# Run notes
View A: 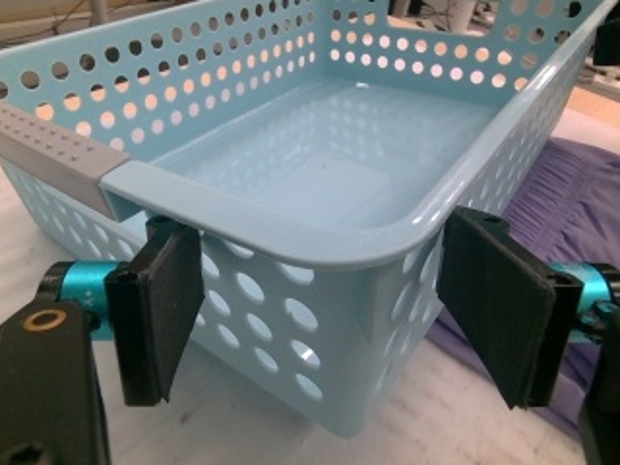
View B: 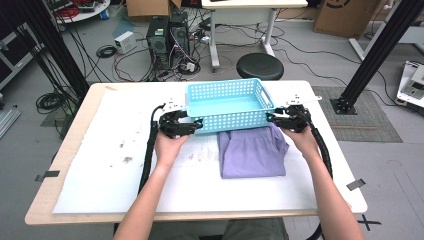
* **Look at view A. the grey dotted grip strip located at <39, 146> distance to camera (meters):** 0.111
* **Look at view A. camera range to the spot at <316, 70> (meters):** 0.384
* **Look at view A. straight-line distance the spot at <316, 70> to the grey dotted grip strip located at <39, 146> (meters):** 0.310
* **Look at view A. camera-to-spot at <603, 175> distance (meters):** 0.270
